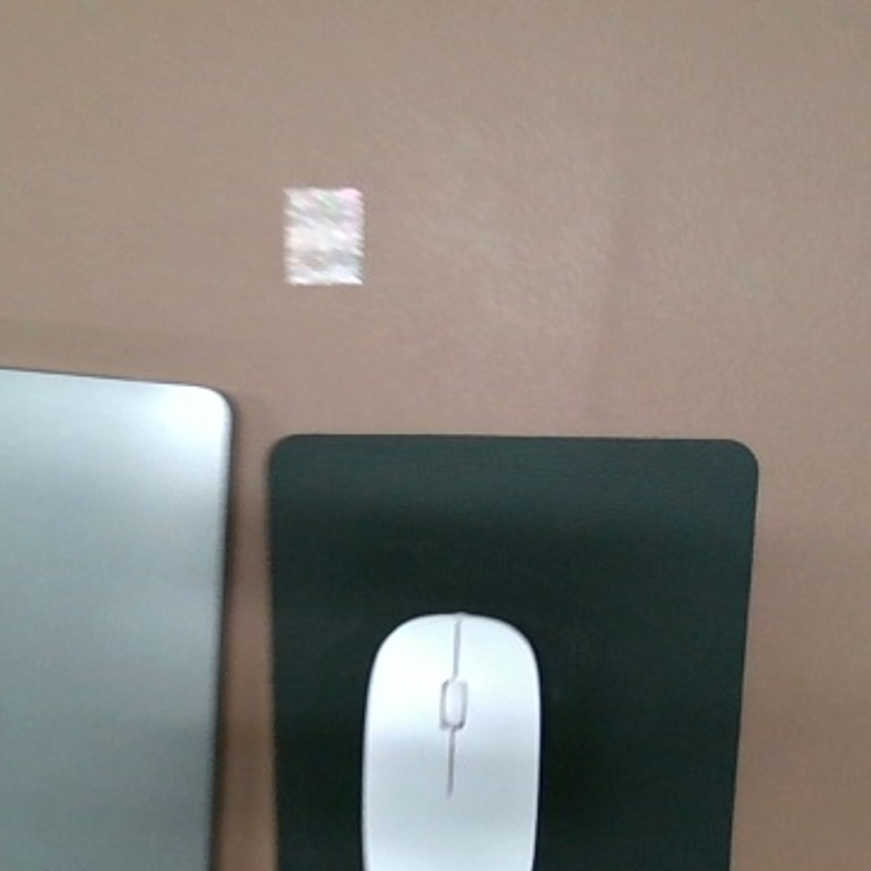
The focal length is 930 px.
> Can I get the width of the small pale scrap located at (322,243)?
About 2.5 cm
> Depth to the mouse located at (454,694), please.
About 31.5 cm
